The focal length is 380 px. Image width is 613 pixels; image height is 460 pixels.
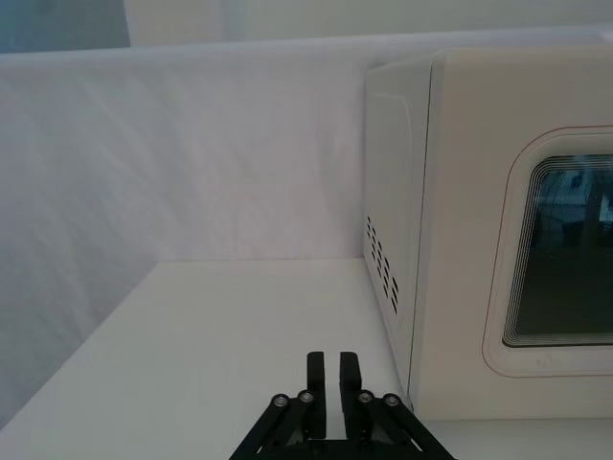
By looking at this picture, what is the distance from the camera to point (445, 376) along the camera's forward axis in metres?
0.25

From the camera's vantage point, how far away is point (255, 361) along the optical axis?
0.36 meters

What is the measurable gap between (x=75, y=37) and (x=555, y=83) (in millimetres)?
707

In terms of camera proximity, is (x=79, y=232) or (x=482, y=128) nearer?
(x=482, y=128)

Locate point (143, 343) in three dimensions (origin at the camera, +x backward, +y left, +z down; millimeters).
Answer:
(-383, 169, 115)

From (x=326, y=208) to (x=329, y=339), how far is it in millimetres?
202

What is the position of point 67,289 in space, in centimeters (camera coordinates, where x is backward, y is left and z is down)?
(-58.7, 37.7, 9.3)

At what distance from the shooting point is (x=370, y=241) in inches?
18.14

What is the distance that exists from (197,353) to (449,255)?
26.6 cm

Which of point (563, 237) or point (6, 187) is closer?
point (563, 237)

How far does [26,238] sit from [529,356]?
641 millimetres

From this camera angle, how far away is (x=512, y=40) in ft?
1.45

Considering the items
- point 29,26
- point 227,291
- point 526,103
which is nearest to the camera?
point 526,103

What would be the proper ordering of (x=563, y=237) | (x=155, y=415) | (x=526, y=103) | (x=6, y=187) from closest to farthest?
(x=526, y=103) → (x=563, y=237) → (x=155, y=415) → (x=6, y=187)

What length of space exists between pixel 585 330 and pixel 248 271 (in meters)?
0.39

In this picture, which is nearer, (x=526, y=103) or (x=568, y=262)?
(x=526, y=103)

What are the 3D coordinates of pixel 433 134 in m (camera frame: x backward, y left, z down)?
(-0.197, -0.064, -0.050)

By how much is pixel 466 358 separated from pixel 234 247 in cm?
38.4

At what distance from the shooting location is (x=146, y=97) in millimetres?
476

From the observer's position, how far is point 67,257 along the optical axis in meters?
0.56

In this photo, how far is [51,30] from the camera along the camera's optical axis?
2.015ft

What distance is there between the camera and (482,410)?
26.0 cm

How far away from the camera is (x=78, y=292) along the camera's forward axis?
1.929ft
